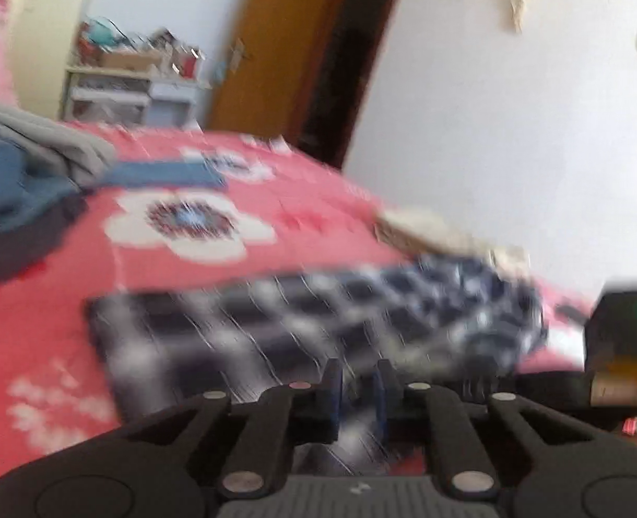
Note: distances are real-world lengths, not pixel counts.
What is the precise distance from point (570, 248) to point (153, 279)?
140.9 centimetres

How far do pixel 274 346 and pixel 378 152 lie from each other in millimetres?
1917

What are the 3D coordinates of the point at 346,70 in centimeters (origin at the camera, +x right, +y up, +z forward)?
(18.2, 139.1, 265.0)

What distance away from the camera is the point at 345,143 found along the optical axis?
2243 mm

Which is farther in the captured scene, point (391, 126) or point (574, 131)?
point (391, 126)

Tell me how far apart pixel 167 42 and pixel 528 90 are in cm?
198.2

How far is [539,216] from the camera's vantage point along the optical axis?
1338 mm

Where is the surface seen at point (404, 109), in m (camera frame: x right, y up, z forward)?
(0.427, 0.770, 1.868)

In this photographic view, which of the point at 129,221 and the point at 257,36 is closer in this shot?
the point at 129,221

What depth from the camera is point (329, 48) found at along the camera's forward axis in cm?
268.6

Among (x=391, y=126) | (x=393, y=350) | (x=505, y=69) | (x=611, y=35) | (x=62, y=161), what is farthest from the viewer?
(x=391, y=126)

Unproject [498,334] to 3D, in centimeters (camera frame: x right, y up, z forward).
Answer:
(17.4, -7.2, 34.6)

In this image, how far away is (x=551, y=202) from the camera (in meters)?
1.293

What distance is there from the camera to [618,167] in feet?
3.483

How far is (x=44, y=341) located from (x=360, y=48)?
2.754 meters

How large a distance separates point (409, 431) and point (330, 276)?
293 millimetres

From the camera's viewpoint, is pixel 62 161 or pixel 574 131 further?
pixel 574 131

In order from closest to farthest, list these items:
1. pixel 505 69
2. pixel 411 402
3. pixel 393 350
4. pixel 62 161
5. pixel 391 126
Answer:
pixel 411 402 < pixel 393 350 < pixel 62 161 < pixel 505 69 < pixel 391 126

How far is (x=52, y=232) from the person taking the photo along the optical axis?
0.353 meters

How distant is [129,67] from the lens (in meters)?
1.737

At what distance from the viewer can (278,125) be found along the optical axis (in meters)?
2.660

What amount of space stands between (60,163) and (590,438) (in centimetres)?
55.2

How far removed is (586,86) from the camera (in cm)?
111.7
